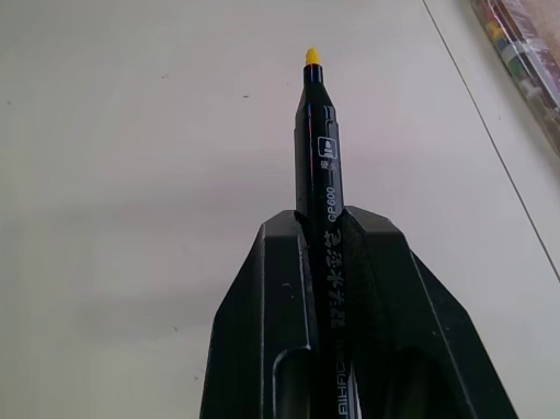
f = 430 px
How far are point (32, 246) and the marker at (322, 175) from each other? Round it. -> ~10 cm.
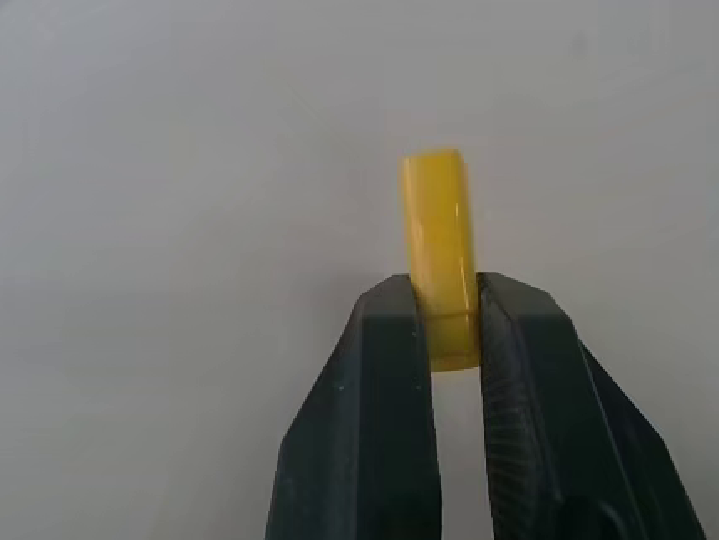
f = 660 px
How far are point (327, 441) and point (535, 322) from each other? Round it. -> ~3 cm.
